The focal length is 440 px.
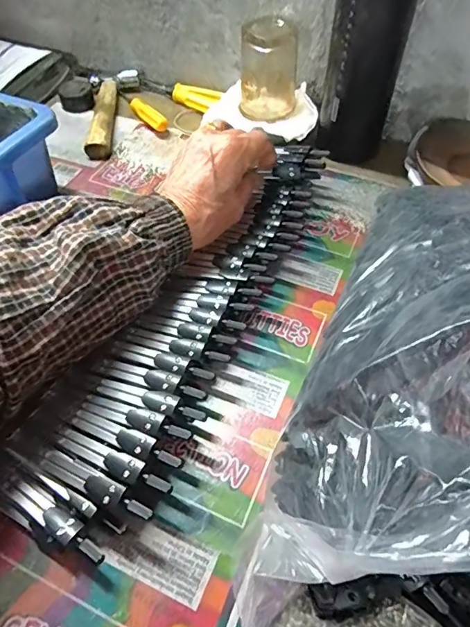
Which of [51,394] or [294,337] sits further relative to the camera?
[294,337]

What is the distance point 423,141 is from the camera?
1.392 ft

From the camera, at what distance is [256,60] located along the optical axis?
1.432 ft

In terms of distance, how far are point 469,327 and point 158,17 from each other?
48.3 cm

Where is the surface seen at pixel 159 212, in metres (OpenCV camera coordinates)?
(-0.050, -0.067, 0.293)

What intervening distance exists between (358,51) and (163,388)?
0.323 metres

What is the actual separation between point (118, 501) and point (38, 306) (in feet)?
0.361

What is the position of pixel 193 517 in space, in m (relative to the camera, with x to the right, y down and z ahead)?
(-0.024, 0.117, 0.253)

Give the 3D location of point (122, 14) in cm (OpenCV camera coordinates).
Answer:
(-12.6, -33.4, 49.1)

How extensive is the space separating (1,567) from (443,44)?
0.527m

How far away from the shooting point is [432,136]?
0.427 m

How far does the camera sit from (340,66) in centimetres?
38.4

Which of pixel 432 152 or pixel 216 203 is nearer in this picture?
pixel 216 203

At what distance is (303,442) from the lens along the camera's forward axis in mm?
219

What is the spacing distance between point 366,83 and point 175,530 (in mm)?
390

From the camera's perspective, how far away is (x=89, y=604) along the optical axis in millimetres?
227

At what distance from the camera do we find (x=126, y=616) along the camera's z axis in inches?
8.81

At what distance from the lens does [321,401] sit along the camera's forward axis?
0.225 metres

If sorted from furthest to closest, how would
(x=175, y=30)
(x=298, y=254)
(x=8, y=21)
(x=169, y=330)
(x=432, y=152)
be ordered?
(x=8, y=21)
(x=175, y=30)
(x=432, y=152)
(x=298, y=254)
(x=169, y=330)

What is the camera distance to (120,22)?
50.0 cm

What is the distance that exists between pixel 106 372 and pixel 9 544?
10.7cm

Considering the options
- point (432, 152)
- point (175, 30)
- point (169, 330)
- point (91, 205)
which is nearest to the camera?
point (91, 205)

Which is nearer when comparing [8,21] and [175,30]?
[175,30]
